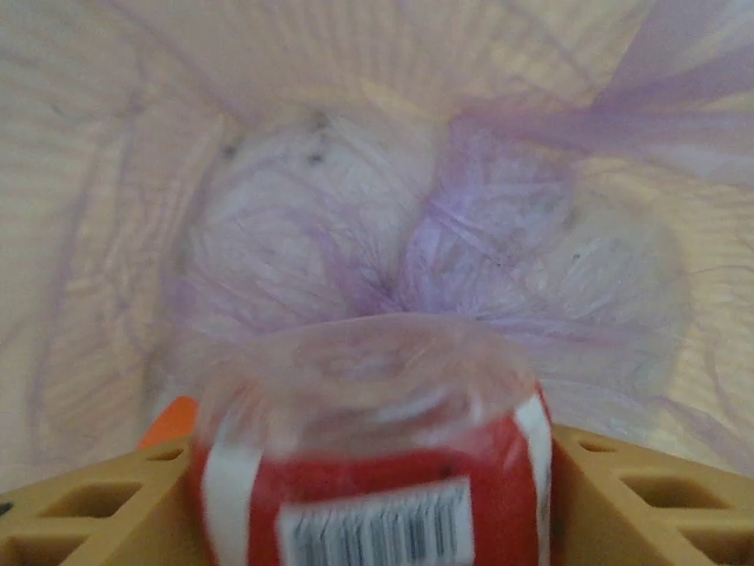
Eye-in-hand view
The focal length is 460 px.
Query: Which way is the lilac liner @ 471,236 from the gripper, left or right?
Result: The side of the gripper that the lilac liner @ 471,236 is on is the right.
Query: How far above or below the gripper's pointing line does the lilac liner @ 471,236 sit in the in-hand camera?
Result: Measured in the wrist cam image, the lilac liner @ 471,236's vertical distance from the end effector's aim line is 1.2 centimeters up.
Query: How far forward along the gripper's pointing direction does the lilac liner @ 471,236 sit relative to the gripper's fingertips?
Result: Depth-wise, along the approach, the lilac liner @ 471,236 lies in front of the fingers by 9.1 centimeters.
